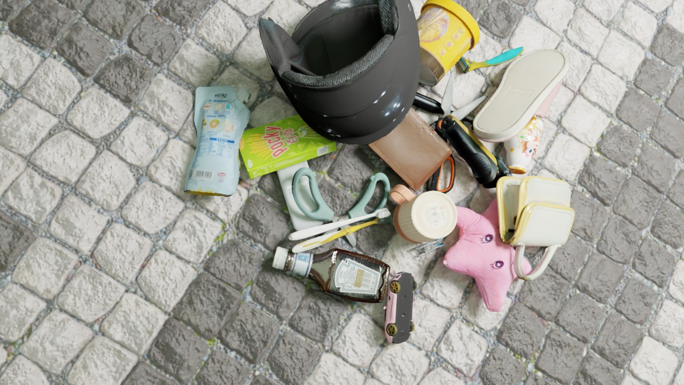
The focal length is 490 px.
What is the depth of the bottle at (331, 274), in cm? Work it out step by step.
Edges: (274, 256), (387, 285)
Physical size across the view ≈ 19.8 cm
Apparent size = √((387 − 274)² + (285 − 256)²) = 117 px
Depth = focal length × physical size / apparent size = 490 × 19.8 / 117 = 82.9 cm
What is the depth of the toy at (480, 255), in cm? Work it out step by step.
Edges: (470, 209), (489, 310)
Physical size across the view ≈ 17.9 cm
Apparent size = √((489 − 470)² + (310 − 209)²) = 103 px
Depth = focal length × physical size / apparent size = 490 × 17.9 / 103 = 85.2 cm
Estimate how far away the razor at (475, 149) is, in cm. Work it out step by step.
Edges: (440, 118), (498, 180)
Physical size across the view ≈ 14.8 cm
Apparent size = √((498 − 440)² + (180 − 118)²) = 85 px
Depth = focal length × physical size / apparent size = 490 × 14.8 / 85 = 85.3 cm
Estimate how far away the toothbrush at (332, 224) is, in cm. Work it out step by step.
Edges: (288, 238), (389, 211)
Physical size across the view ≈ 17.6 cm
Apparent size = √((389 − 288)² + (238 − 211)²) = 105 px
Depth = focal length × physical size / apparent size = 490 × 17.6 / 105 = 82.1 cm
